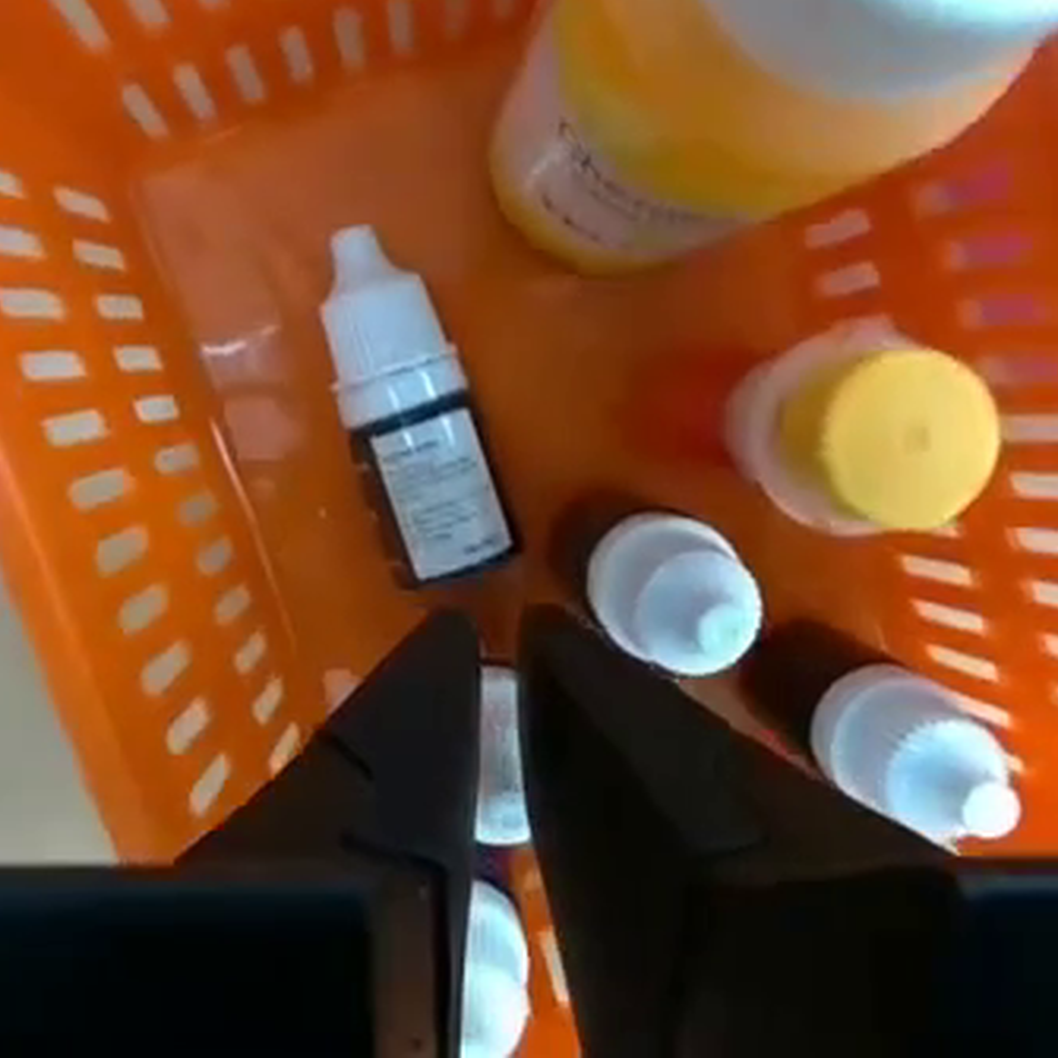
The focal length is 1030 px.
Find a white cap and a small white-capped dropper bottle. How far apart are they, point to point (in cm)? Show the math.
White cap: at (674, 598), depth ≈ 11.3 cm
Small white-capped dropper bottle: at (402, 380), depth ≈ 13.1 cm
Offset in the image plane ≈ 4.0 cm
Depth offset = 13.1 - 11.3 = 1.8 cm
Distance = √(offset in the image plane² + depth offset²) = √(4.0² + 1.8²) = 4.4 cm
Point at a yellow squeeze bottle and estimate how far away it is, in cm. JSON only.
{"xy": [765, 58], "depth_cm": 6.5}
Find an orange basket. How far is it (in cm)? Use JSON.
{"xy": [134, 99], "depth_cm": 12.8}
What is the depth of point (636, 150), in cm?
8.5
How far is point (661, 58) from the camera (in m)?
0.072
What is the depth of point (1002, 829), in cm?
11.2
